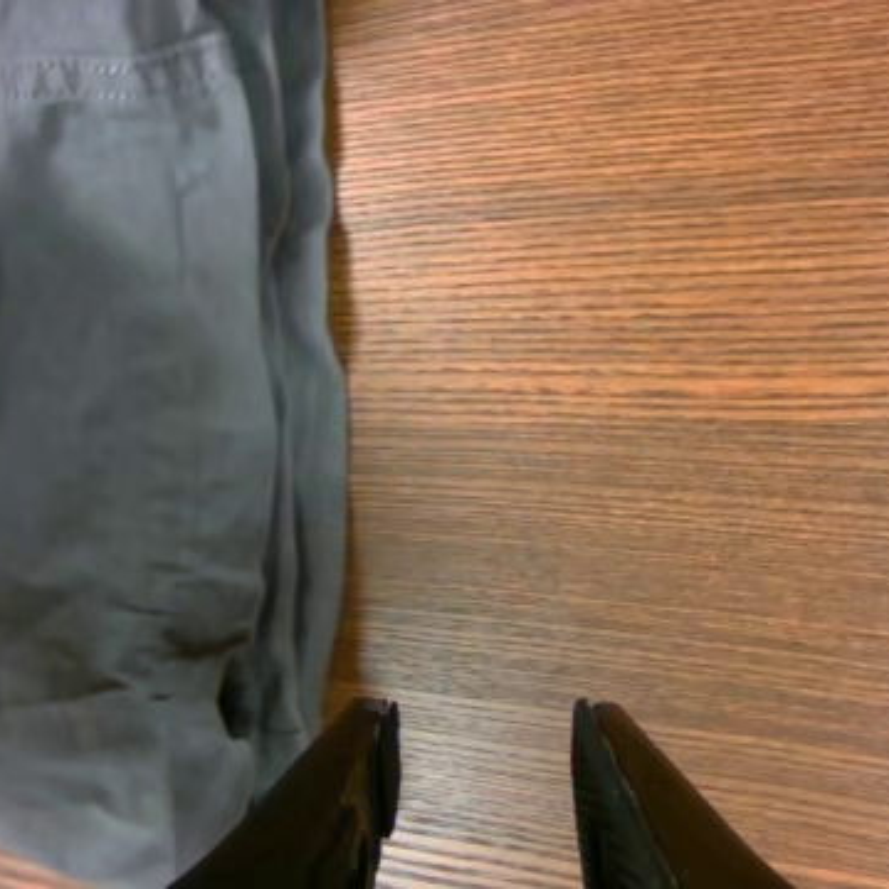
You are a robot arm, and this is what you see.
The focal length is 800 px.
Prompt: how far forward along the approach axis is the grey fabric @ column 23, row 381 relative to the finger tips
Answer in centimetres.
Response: 17.7 cm

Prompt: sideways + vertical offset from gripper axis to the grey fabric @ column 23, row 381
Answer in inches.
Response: 6.1 in left, 0.8 in down

